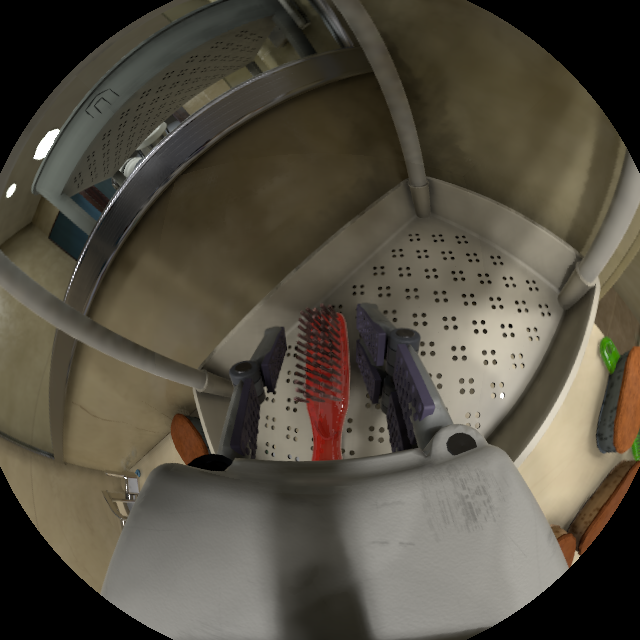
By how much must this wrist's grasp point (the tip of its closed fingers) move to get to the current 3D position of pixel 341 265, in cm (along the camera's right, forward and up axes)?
(1.9, 6.1, 6.8)

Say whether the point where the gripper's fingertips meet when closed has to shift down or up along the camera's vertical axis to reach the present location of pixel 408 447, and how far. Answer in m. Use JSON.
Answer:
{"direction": "down", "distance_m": 0.028}

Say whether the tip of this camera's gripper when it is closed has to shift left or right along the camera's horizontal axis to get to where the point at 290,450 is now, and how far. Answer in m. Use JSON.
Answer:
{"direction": "left", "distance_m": 0.025}

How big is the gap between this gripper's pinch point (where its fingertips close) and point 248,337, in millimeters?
85

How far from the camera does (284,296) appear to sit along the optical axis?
0.588ft

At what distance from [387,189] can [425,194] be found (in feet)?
0.18

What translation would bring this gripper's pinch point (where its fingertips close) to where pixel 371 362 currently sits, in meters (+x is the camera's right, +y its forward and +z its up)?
(0.028, -0.012, -0.007)

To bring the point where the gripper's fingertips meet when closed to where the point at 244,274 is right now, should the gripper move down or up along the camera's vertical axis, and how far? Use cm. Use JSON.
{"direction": "up", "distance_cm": 6.3}

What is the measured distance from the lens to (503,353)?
110 millimetres

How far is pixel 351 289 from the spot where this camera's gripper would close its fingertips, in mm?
82

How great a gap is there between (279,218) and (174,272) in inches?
4.26

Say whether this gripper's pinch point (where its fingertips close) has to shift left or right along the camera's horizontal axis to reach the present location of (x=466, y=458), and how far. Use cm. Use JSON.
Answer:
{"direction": "right", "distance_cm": 2.8}

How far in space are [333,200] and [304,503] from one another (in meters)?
0.22

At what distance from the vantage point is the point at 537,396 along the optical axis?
74mm

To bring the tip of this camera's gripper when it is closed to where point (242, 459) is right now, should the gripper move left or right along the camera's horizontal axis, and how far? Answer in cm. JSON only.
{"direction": "left", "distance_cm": 1.9}

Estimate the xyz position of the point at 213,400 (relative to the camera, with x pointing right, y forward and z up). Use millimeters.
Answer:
(-101, 174, -76)

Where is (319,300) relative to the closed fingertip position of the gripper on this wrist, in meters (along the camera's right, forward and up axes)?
(-0.002, 0.071, 0.036)

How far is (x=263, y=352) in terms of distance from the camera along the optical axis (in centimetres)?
10.8

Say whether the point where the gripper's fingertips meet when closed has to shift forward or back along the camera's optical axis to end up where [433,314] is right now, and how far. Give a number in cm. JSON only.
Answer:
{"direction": "forward", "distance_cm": 1.9}

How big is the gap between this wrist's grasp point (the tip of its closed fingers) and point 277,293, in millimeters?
70
